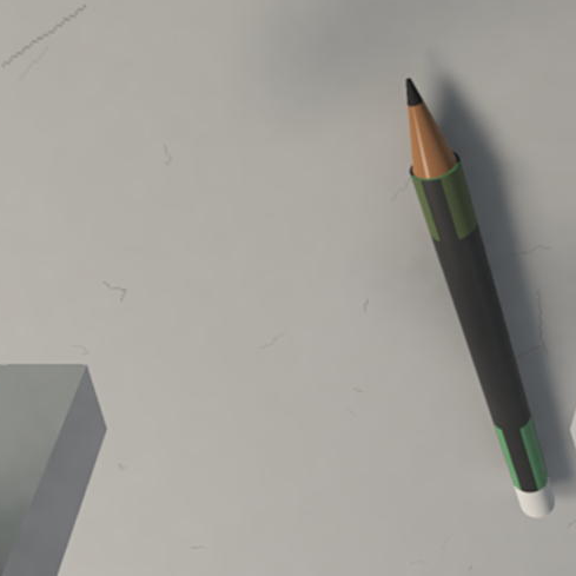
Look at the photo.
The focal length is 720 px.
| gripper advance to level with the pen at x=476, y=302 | 3.7 centimeters |
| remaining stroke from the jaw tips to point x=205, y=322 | 4.6 centimeters |
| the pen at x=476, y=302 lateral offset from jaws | Right: 2.7 centimeters |
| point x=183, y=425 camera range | 18.3 centimeters |
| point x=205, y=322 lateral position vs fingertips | Left: 3.1 centimeters |
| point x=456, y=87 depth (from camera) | 12.7 centimeters |
